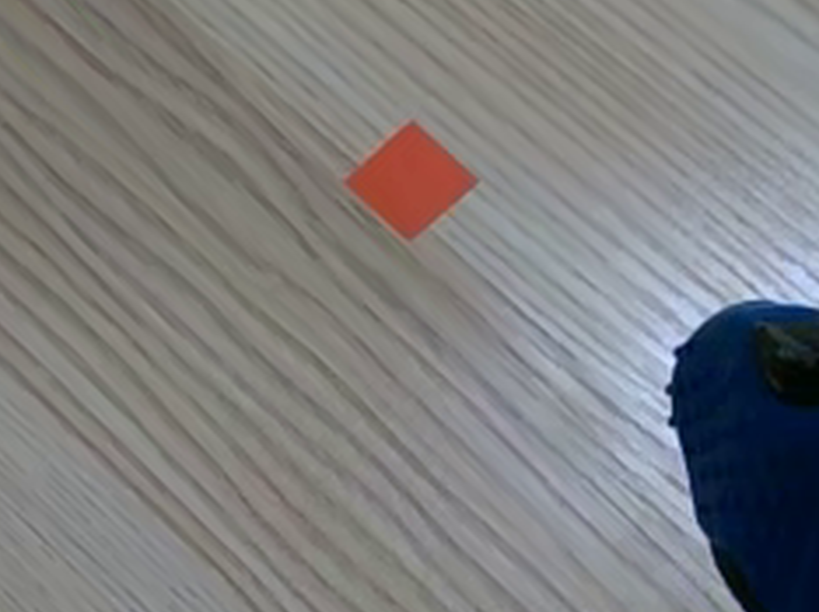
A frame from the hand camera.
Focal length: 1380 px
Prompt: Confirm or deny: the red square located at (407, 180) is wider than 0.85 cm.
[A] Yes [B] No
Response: A

